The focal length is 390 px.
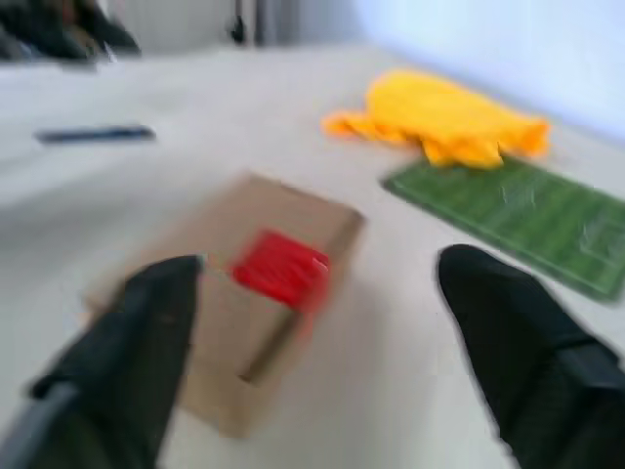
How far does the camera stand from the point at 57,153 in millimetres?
443

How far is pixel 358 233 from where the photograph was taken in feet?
0.85

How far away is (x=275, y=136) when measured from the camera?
51.6 centimetres

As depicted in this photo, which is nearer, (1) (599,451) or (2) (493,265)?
(1) (599,451)

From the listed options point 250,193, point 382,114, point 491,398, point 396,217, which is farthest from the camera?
point 382,114

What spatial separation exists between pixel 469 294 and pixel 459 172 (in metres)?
0.42

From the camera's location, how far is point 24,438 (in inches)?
1.89

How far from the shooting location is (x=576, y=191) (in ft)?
1.46

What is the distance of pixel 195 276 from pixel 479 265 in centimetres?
6.6

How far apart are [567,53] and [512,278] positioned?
0.76 meters

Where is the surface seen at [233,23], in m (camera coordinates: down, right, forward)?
(-0.581, -0.202, 1.071)

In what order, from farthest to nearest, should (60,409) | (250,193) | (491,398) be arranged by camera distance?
1. (250,193)
2. (491,398)
3. (60,409)

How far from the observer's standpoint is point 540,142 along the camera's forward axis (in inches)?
19.83

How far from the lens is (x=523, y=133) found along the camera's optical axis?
491mm

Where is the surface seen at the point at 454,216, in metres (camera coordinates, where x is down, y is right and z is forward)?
(-0.016, 0.148, 0.384)

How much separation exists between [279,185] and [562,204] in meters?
0.33

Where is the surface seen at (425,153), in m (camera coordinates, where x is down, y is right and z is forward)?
(-0.101, 0.153, 0.496)

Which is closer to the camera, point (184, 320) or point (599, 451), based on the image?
point (599, 451)

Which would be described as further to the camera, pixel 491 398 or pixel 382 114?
pixel 382 114

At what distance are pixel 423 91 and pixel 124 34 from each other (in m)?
0.41

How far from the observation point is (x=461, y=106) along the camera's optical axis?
20.71 inches

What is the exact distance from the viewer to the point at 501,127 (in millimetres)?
482

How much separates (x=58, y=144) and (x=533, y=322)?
53.6 cm
